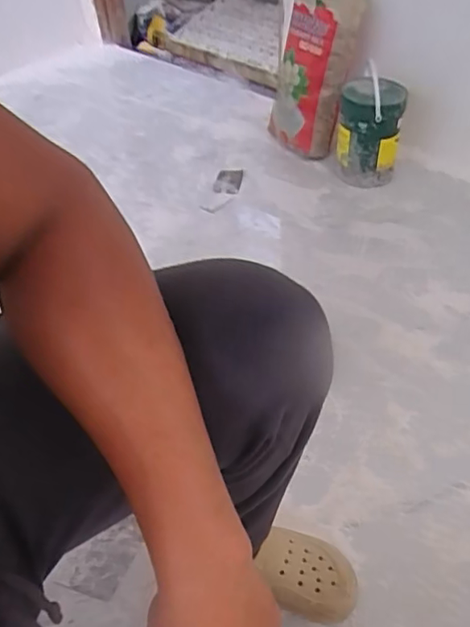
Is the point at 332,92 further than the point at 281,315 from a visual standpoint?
Yes

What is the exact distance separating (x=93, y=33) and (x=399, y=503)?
2.224m

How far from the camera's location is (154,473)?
0.962 ft

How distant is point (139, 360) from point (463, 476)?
71.0 centimetres

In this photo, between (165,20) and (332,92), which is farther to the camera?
(165,20)

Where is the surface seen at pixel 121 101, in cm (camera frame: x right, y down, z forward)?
(-33.5, -62.3, 196.6)

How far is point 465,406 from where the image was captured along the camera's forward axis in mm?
935

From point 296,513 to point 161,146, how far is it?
1.263 metres

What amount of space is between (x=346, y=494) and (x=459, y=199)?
40.05 inches

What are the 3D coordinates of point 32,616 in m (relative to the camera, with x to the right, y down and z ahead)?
(-0.162, 0.243, 0.389)

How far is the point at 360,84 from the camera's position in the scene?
149.5 cm

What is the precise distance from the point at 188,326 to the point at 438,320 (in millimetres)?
876

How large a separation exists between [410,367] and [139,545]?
618 millimetres

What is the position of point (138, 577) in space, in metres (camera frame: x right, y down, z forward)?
(-0.144, 0.392, 0.716)

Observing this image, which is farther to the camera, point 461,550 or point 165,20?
point 165,20

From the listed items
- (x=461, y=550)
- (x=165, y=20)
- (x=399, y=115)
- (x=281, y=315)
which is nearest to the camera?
(x=281, y=315)

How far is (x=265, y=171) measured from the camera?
1.600 meters

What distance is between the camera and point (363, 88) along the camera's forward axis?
1.480 meters

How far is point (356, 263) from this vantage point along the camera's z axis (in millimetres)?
1258

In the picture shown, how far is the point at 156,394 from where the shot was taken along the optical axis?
314 millimetres

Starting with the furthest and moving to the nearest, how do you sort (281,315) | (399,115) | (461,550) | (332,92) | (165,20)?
(165,20) → (332,92) → (399,115) → (461,550) → (281,315)

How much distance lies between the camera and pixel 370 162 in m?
1.513

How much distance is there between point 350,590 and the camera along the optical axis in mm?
632
